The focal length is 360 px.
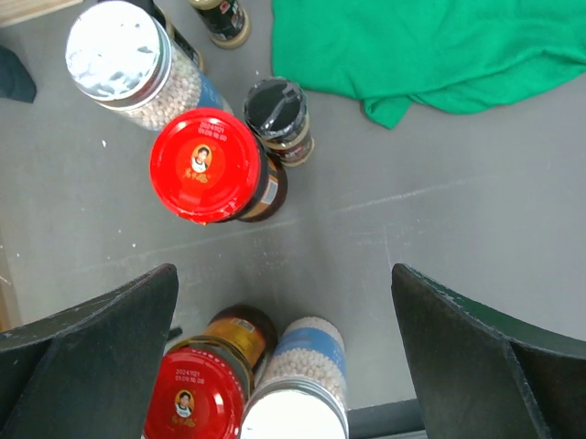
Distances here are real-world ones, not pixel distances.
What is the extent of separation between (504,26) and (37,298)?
0.506m

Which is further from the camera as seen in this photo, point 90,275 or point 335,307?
point 90,275

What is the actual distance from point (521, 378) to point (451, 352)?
0.029 m

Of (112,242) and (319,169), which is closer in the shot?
(319,169)

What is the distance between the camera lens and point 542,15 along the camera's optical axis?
28.6 cm

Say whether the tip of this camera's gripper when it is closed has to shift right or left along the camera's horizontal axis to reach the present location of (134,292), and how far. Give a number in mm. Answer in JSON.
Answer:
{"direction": "left", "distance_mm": 46}

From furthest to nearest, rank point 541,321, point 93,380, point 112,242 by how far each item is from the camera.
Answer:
1. point 112,242
2. point 541,321
3. point 93,380

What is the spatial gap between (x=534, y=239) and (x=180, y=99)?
30.5 cm

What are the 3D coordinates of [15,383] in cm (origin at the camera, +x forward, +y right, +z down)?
(6.4, -5.0, 2.9)

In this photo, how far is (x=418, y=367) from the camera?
0.382ft

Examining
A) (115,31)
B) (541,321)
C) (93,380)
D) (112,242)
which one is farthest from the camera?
(112,242)

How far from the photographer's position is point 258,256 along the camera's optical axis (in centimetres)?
33.7

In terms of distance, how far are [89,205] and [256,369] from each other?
239 mm

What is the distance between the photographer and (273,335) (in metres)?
0.325

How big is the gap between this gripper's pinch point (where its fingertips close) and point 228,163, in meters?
0.082

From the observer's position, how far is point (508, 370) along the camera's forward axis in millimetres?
67

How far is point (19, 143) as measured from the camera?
0.369 metres

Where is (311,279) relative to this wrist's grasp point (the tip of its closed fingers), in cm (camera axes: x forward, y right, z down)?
(18.2, 2.1, 3.2)

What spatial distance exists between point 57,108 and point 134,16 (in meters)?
0.230

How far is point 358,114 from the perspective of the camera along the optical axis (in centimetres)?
32.6

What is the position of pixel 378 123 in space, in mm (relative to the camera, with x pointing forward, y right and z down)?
(320, 77, -88)

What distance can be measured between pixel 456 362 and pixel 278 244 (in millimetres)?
252

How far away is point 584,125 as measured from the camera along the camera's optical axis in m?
0.301

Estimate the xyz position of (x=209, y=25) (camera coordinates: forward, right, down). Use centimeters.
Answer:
(30.4, -7.1, -16.9)

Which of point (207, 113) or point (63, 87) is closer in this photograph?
point (207, 113)

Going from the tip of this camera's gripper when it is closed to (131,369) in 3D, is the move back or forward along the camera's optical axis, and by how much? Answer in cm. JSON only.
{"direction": "back", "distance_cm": 4.2}

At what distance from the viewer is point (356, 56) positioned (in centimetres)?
30.9
